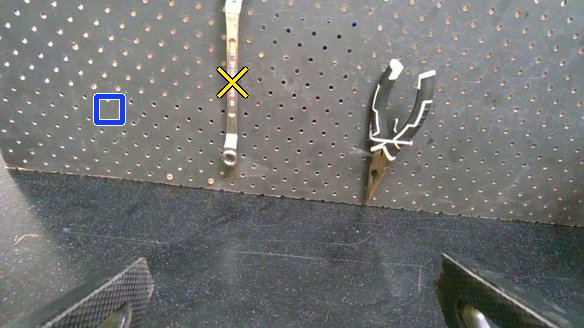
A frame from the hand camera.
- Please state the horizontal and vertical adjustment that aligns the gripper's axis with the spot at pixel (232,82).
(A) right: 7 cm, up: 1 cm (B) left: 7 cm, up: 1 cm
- B
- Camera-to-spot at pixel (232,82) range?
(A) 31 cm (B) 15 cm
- A
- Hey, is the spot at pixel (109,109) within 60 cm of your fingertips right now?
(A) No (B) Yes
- B
